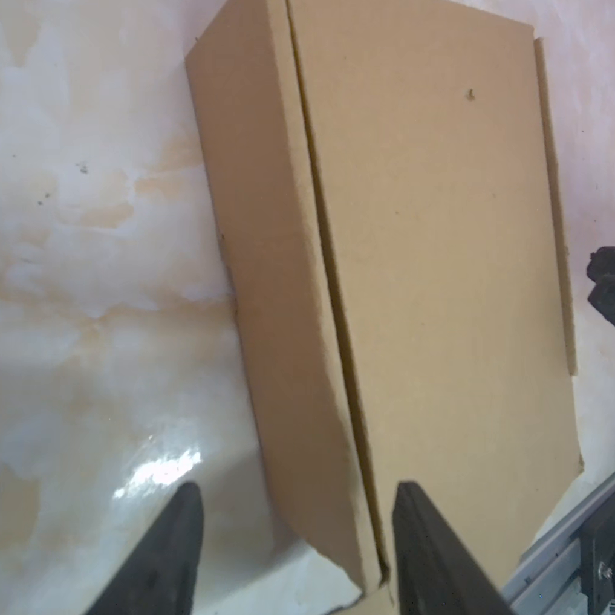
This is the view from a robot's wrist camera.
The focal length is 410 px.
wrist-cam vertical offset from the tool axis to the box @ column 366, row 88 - Up by 8 cm
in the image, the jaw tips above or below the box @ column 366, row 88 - Below
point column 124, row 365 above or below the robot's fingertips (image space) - Above
